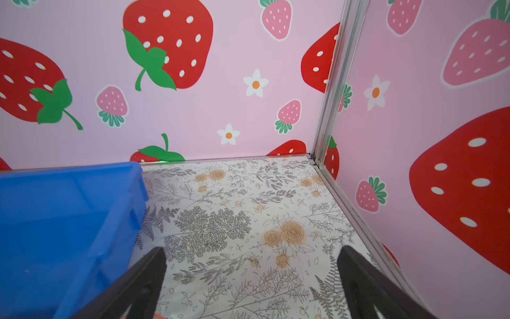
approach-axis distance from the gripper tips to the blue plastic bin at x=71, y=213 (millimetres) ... 197
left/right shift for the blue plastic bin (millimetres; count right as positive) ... -336
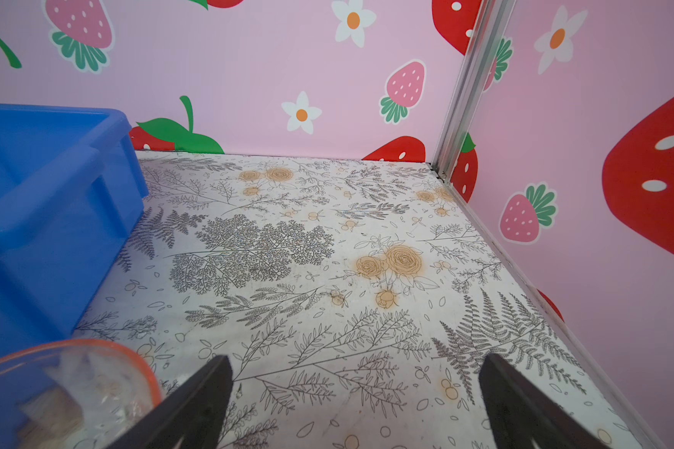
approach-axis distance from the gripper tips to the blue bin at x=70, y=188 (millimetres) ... 87
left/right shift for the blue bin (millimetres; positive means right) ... -169
